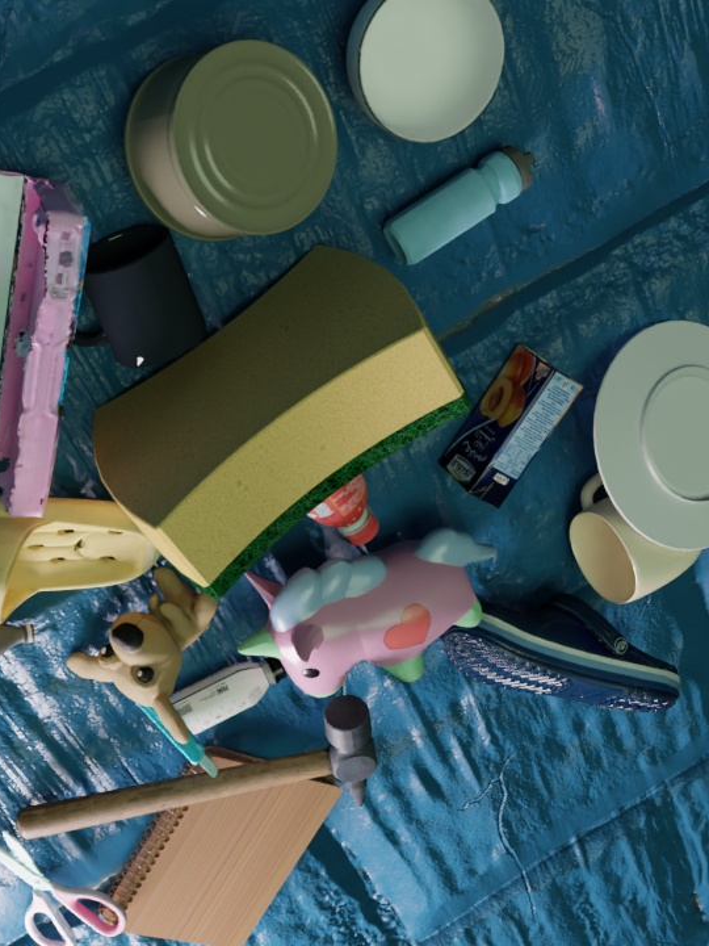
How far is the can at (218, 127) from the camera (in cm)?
81.6
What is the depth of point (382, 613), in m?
0.99
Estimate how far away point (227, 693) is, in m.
1.05
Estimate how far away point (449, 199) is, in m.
0.92
